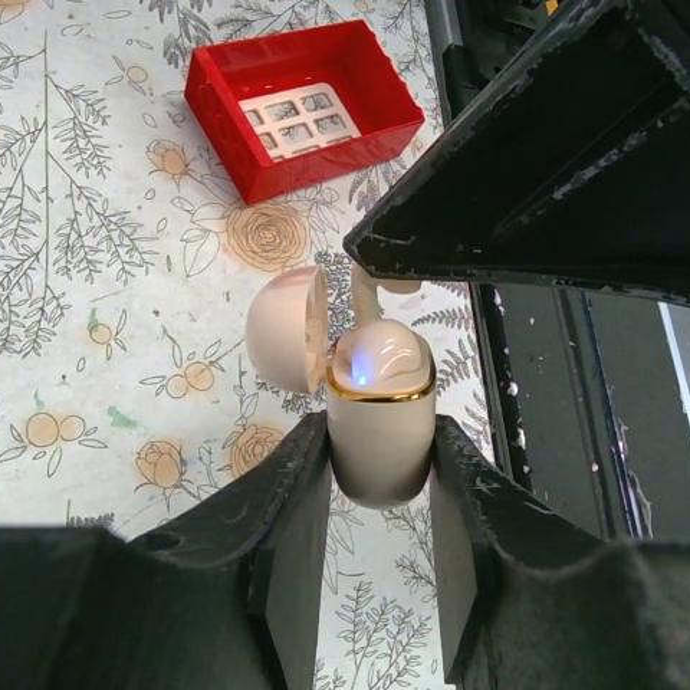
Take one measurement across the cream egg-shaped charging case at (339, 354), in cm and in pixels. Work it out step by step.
Actual size ≈ 5.0 cm
Endpoints: (282, 274), (426, 475)
Size in the image = √((426 − 282)² + (475 − 274)²) = 247 px
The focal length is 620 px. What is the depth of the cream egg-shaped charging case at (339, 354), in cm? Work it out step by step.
Depth = focal length × actual size / size in the image = 620 × 5.0 / 247 = 12.6 cm
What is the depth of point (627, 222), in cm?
12.4
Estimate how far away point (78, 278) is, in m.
0.250
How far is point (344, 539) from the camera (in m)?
0.260
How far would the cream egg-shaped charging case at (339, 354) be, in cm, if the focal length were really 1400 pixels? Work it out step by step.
Depth = focal length × actual size / size in the image = 1400 × 5.0 / 247 = 28.3 cm
